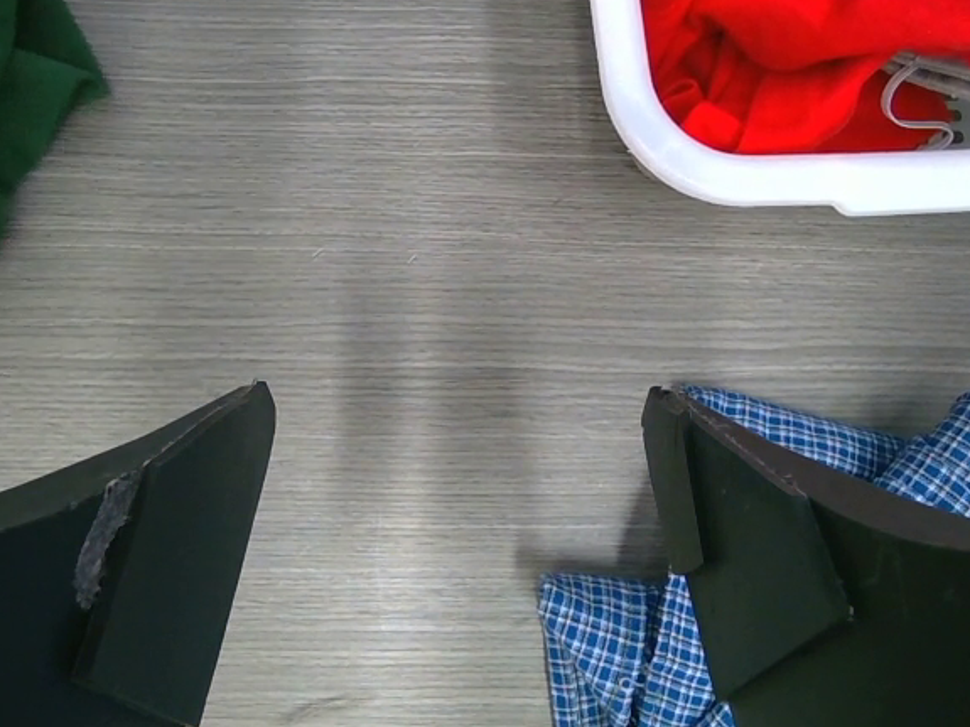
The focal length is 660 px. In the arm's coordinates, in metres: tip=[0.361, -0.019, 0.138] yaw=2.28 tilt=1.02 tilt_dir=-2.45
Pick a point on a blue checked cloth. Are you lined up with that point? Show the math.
Blue checked cloth: at (628, 670)
Where the gripper would land, going straight down: (454, 413)
Gap right in the picture ≈ 0.060 m
Gap up in the picture ≈ -0.087 m
Picture right, in the arm's axes = (cos(yaw), sin(yaw)) = (cos(2.28), sin(2.28)) = (-0.651, 0.759)
Picture up, in the arm's axes = (-sin(yaw), cos(yaw)) = (-0.759, -0.651)
Move = gap right · picture right + gap up · picture up = 0.060 · (-0.651, 0.759) + (-0.087) · (-0.759, -0.651) = (0.027, 0.102) m
New position = tip + move = (0.361, -0.019) + (0.027, 0.102) = (0.388, 0.083) m
Distance to move = √(0.027² + 0.102²) = 0.106 m
Lined up (within 0.02 m)? 0.106 ≥ 0.02, so no
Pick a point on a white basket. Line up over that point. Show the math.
White basket: at (965, 177)
Where the gripper would land, going straight down: (454, 413)
Gap right in the picture ≈ 0.138 m
Gap up in the picture ≈ 0.063 m
Picture right, in the arm's axes = (cos(yaw), sin(yaw)) = (cos(2.28), sin(2.28)) = (-0.651, 0.759)
Picture up, in the arm's axes = (-sin(yaw), cos(yaw)) = (-0.759, -0.651)
Move = gap right · picture right + gap up · picture up = 0.138 · (-0.651, 0.759) + 0.063 · (-0.759, -0.651) = (-0.138, 0.064) m
New position = tip + move = (0.361, -0.019) + (-0.138, 0.064) = (0.223, 0.045) m
Distance to move = √((-0.138)² + 0.064²) = 0.152 m
Lined up before moving (within 0.02 m)? 0.152 ≥ 0.02, so no
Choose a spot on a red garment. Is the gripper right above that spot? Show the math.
Red garment: at (778, 21)
Where the gripper would land, going straight down: (454, 413)
Gap right in the picture ≈ 0.094 m
Gap up in the picture ≈ 0.114 m
Picture right, in the arm's axes = (cos(yaw), sin(yaw)) = (cos(2.28), sin(2.28)) = (-0.651, 0.759)
Picture up, in the arm's axes = (-sin(yaw), cos(yaw)) = (-0.759, -0.651)
Move = gap right · picture right + gap up · picture up = 0.094 · (-0.651, 0.759) + 0.114 · (-0.759, -0.651) = (-0.148, -0.003) m
New position = tip + move = (0.361, -0.019) + (-0.148, -0.003) = (0.213, -0.022) m
Distance to move = √((-0.148)² + (-0.003)²) = 0.148 m
Lined up (within 0.02 m)? 0.148 ≥ 0.02, so no
